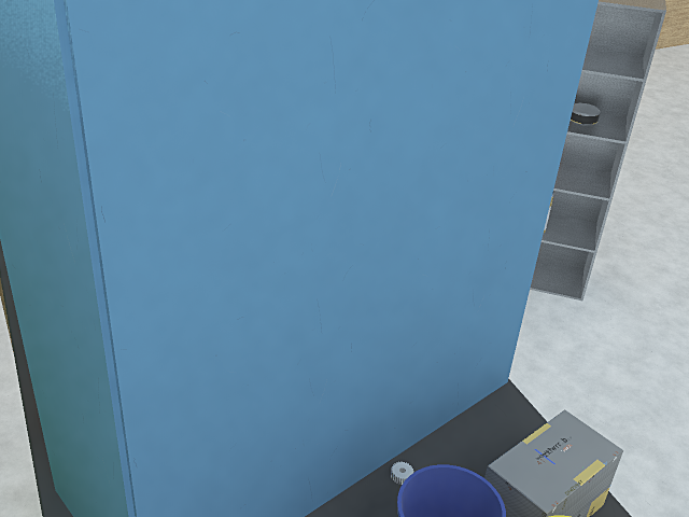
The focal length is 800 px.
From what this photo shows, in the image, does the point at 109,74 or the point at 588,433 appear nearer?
the point at 109,74

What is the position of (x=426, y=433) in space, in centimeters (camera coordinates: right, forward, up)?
(8.6, 82.9, -18.2)

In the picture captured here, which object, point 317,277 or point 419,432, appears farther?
point 419,432

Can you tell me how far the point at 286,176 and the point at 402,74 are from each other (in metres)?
0.109

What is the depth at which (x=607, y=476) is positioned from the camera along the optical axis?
0.733 metres

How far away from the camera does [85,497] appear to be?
656 mm

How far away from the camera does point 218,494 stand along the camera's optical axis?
0.628 m

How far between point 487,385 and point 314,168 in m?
0.434

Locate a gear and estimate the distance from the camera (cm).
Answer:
[401,472], 77.8 cm

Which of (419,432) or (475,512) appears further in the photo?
(419,432)

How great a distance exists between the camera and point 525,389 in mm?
2149

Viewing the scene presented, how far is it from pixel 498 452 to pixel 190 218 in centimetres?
48.0

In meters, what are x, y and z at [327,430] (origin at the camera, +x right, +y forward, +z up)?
(-0.015, 0.694, -0.150)

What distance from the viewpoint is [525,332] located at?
92.58 inches

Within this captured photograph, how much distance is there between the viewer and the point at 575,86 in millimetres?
705

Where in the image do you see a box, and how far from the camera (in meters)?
[556,471], 0.702 meters

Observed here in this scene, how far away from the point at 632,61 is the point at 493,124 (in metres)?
1.740

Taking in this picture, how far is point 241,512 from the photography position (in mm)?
663

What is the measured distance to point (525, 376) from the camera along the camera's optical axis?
2.192 meters
